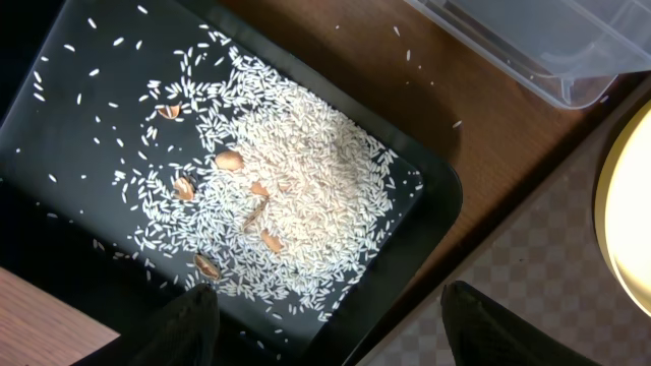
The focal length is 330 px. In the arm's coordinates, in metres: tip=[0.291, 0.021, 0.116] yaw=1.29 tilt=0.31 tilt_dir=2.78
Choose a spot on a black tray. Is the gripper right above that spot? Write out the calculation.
Black tray: pixel (53, 136)
Going straight down, the gripper lands at: (321, 209)
Gap right in the image ≈ -0.172 m
Gap up in the image ≈ 0.045 m
Image right, in the arm's axes = (cos(yaw), sin(yaw)) = (cos(1.29), sin(1.29)) = (0.277, 0.961)
Image up, in the arm's axes = (-sin(yaw), cos(yaw)) = (-0.961, 0.277)
Move = gap right × image right + gap up × image up = -0.172 × (0.277, 0.961) + 0.045 × (-0.961, 0.277) = (-0.091, -0.153) m
Goal = tip + move = (0.291, 0.021) + (-0.091, -0.153) = (0.200, -0.132) m
Distance to move = √((-0.091)² + (-0.153)²) = 0.178 m
Lined up (within 0.02 m)? 0.178 ≥ 0.02, so no
